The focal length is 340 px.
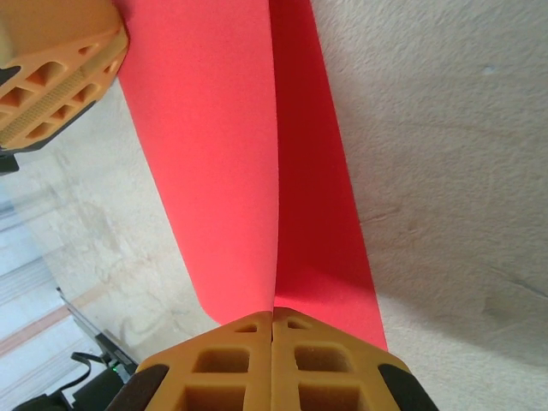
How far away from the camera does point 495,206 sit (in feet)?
0.213

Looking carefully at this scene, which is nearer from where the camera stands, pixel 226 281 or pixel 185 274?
pixel 226 281

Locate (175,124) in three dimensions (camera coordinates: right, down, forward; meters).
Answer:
(-0.035, -0.029, 0.122)

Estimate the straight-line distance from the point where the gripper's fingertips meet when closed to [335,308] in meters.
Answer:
0.022

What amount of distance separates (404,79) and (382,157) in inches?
0.69

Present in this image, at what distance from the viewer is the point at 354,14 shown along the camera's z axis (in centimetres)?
6.7

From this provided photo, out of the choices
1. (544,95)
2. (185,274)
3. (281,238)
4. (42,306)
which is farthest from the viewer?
(42,306)

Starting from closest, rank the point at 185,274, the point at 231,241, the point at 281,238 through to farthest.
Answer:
the point at 281,238 < the point at 231,241 < the point at 185,274

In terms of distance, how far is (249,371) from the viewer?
62 mm

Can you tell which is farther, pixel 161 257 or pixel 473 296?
pixel 161 257

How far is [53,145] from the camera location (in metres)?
0.244

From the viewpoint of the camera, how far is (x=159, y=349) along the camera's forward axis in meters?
0.299

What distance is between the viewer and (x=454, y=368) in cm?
8.8

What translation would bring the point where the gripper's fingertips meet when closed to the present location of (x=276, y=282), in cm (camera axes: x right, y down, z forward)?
(0.1, -0.7, 1.9)

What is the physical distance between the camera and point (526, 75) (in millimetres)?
53

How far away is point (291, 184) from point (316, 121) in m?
0.020

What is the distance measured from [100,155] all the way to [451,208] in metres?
0.183

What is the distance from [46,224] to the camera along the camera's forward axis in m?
0.412

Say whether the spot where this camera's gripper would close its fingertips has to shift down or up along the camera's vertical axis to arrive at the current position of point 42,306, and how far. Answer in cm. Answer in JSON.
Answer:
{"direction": "down", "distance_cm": 16.0}

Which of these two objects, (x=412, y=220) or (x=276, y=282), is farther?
(x=276, y=282)

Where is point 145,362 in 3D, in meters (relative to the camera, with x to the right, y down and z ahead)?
(-0.025, 0.031, 0.065)

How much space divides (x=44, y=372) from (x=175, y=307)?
0.624 m

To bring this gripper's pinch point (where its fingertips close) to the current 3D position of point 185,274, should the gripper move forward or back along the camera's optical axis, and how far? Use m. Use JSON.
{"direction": "forward", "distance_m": 0.089}

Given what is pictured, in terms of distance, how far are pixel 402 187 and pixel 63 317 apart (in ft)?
2.505

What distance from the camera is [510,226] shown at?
2.54 inches

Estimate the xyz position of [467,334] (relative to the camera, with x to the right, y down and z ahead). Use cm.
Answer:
(4.7, 3.2, 8.1)
